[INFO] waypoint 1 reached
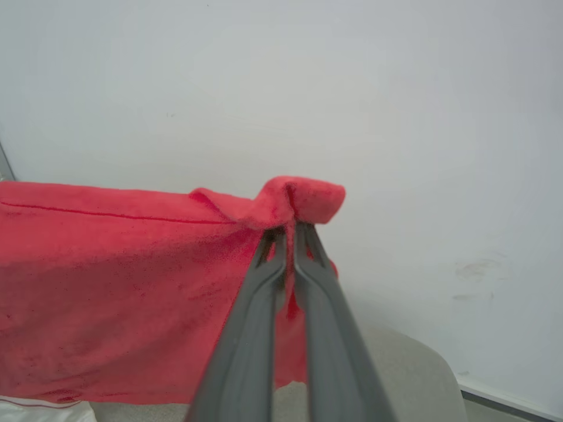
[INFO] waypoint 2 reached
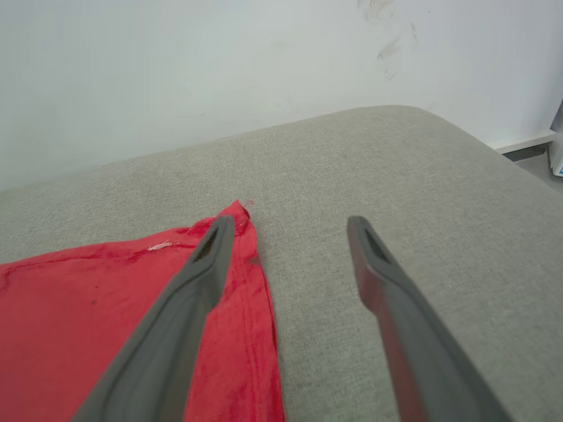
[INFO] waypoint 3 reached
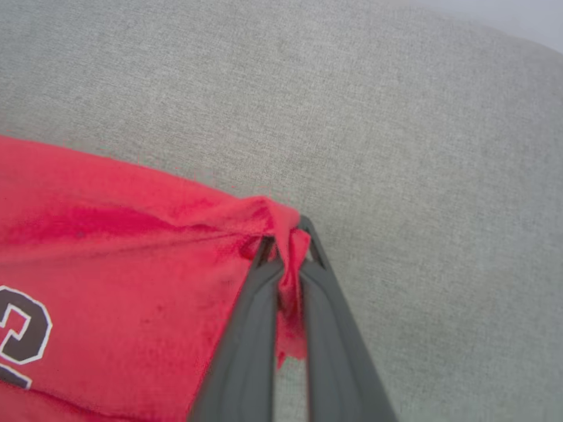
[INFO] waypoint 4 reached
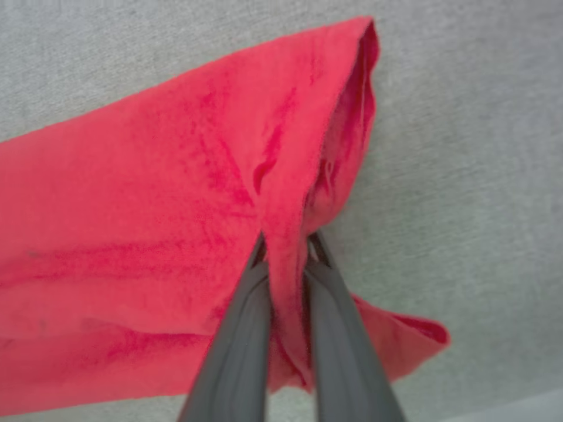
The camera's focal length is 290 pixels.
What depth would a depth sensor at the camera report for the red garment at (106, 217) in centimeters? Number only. 14.2
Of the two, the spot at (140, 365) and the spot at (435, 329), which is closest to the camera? spot at (435, 329)
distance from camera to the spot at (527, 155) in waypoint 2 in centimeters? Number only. 80.7
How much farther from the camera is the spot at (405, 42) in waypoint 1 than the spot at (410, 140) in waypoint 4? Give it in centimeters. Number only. 32.7
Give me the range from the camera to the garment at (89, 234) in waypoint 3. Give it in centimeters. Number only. 19.0
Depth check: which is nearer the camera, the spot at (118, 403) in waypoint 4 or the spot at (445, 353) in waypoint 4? spot at (445, 353) in waypoint 4
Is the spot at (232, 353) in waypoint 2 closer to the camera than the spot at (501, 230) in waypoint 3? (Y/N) Y
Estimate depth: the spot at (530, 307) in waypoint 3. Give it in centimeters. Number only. 19.7
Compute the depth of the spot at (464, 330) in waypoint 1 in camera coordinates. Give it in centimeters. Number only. 69.7
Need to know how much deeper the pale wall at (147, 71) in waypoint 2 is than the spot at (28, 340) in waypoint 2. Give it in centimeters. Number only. 29.7
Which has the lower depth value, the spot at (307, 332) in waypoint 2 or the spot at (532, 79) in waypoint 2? spot at (307, 332) in waypoint 2
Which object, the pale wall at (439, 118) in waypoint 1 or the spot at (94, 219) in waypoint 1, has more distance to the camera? pale wall at (439, 118) in waypoint 1
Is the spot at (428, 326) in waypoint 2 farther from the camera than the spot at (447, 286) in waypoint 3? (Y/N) N
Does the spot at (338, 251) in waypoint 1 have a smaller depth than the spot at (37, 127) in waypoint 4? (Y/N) N
